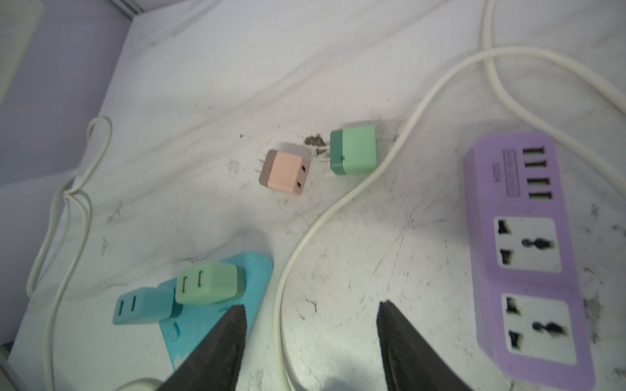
Input: To pick up the blue adapter block at [142, 307], how wide is it across? (Unit: cm)
Output: 3.4
Input: I'd like to know the distance between the blue adapter block at [142, 307] and the green plug at [353, 141]. (Unit: cm)
Output: 24.8
Input: Estimate how far from the lens the green plug at [353, 141] is. (Unit: cm)
Output: 22.1
Input: I'd like to know the width of the green plug at [353, 141]. (Unit: cm)
Output: 4.5
